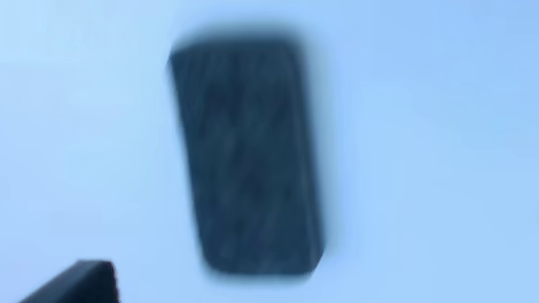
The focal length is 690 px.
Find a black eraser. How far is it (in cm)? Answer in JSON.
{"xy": [240, 86], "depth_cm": 28.6}
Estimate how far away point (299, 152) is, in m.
0.291
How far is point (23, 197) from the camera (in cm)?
32.4
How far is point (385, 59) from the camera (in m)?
0.289
